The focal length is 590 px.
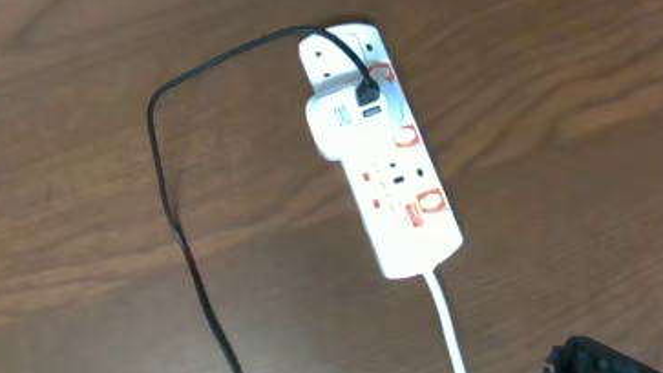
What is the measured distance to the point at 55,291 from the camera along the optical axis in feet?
1.579

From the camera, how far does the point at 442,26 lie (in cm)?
52.0

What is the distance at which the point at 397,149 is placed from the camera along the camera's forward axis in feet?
1.560

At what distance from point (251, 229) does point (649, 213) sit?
1.010 feet

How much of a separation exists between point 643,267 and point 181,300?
0.359 m

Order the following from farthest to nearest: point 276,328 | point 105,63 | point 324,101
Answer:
point 105,63, point 276,328, point 324,101

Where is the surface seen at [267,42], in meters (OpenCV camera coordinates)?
(-0.057, -0.125, 0.517)

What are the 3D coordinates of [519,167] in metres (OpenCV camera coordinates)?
(0.146, -0.015, 0.502)

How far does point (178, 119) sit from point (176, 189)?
0.202ft

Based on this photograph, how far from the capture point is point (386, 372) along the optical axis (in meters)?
0.476

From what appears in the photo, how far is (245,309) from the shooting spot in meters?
0.481

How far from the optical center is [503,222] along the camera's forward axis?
49.5 centimetres

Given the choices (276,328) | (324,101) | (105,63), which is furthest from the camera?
(105,63)

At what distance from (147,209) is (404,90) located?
240 millimetres

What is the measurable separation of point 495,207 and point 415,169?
74mm

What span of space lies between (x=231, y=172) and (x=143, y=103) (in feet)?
0.335

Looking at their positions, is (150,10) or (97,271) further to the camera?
(150,10)

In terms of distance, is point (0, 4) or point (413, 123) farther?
point (0, 4)

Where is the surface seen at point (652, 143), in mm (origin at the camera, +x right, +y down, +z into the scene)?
(246, -33, 506)

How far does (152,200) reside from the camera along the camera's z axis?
49.4cm

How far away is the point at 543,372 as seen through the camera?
0.478 meters

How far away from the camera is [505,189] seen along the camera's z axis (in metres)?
0.498

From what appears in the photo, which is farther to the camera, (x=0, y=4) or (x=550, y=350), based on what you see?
(x=0, y=4)
